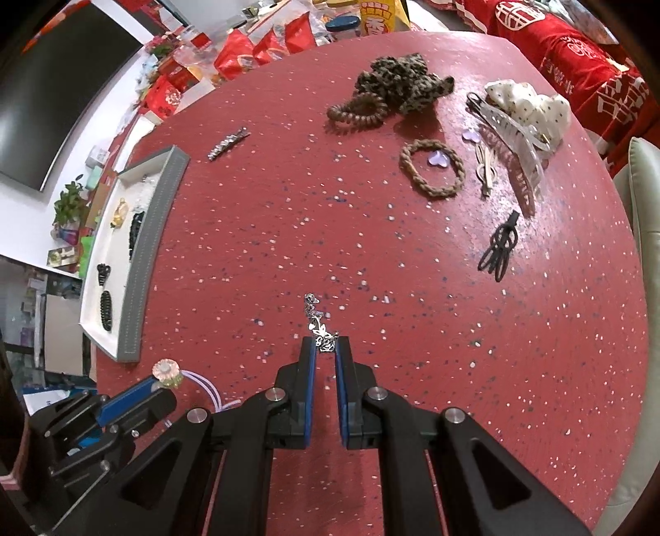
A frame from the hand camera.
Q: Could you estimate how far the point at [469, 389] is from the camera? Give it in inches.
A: The camera is 5.6 inches from the point at [469, 389].
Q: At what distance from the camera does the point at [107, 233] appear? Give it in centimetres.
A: Close to 33.6 centimetres.
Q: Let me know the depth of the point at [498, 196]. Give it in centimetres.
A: I'd estimate 15.9 centimetres.
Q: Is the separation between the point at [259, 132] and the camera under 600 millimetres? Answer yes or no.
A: yes
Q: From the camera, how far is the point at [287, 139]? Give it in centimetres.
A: Depth: 23.9 centimetres.
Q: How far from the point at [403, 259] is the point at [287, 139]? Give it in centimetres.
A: About 17.8 centimetres.
